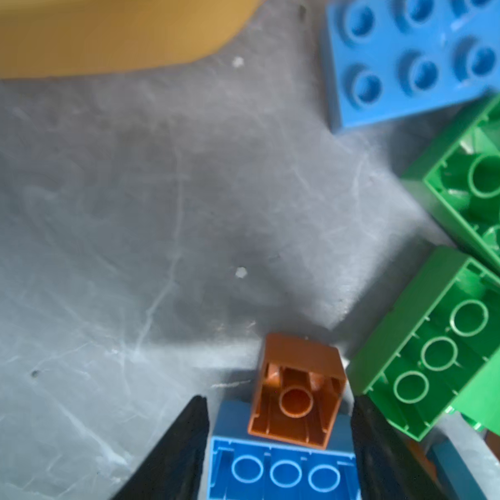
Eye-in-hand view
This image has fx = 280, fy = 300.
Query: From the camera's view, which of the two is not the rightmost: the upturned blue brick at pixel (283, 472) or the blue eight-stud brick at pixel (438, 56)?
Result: the upturned blue brick
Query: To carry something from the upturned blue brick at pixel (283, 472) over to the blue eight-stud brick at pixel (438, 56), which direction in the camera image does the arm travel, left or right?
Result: right
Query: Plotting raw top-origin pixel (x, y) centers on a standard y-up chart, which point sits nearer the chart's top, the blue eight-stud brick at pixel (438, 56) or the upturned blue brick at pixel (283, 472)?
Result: the upturned blue brick
